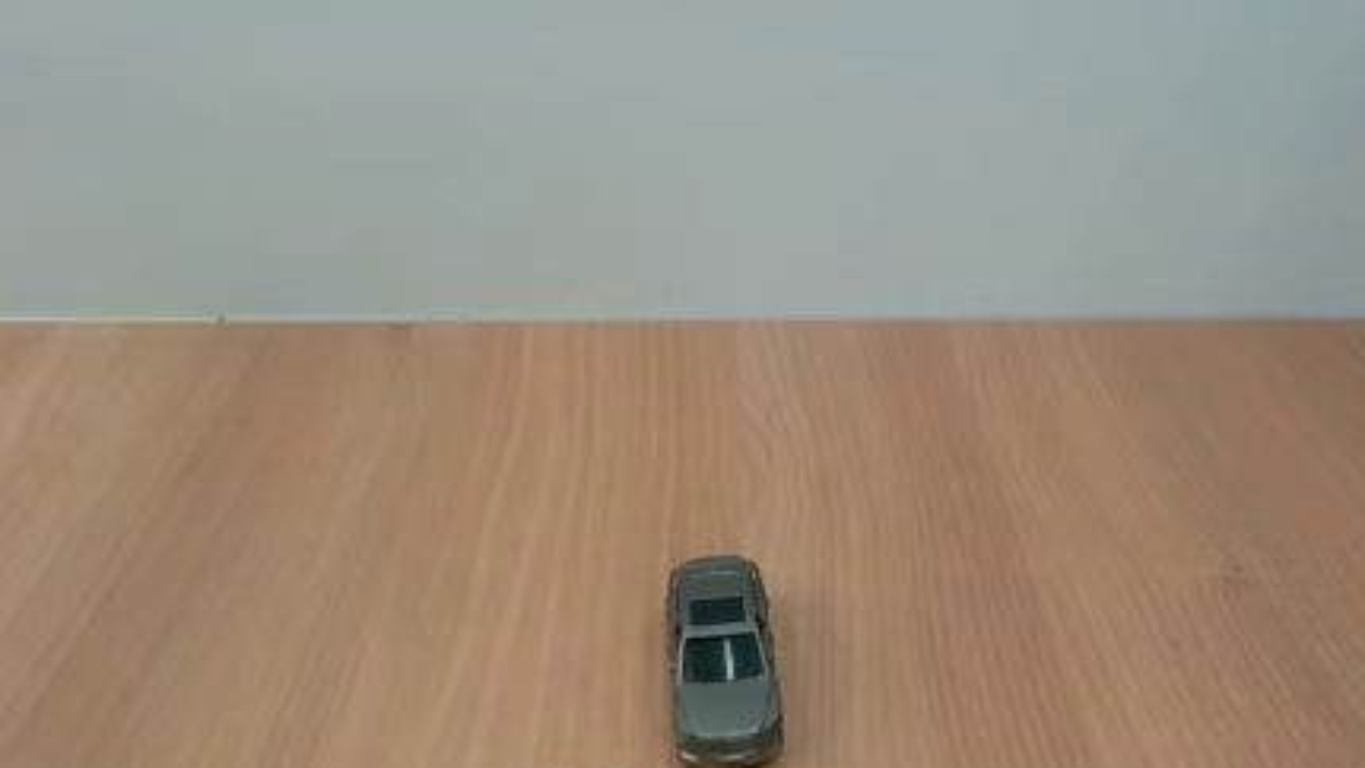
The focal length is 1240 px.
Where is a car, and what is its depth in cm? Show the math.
Location: (719, 610)
Edges: (673, 665), (771, 659)
Span in pixels = sqrt((771 - 673)^2 + (665 - 659)^2) = 98 px
Physical span: about 2.4 cm
Distance = focal length * physical span / span in pixels = 1240 * 2.4 / 98 = 30.4 cm
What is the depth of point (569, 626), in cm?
33.4
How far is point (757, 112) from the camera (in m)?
0.442
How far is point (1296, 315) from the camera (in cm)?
49.7
